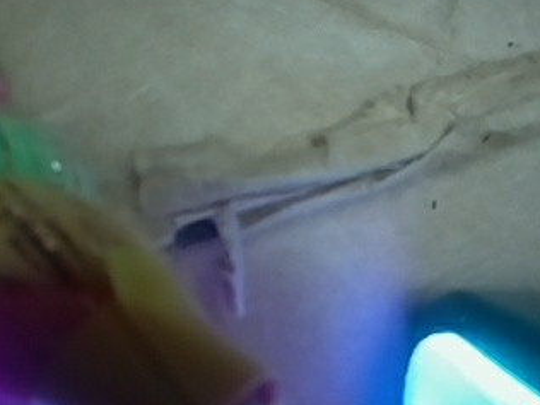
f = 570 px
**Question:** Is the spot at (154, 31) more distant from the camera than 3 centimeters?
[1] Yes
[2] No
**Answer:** 1

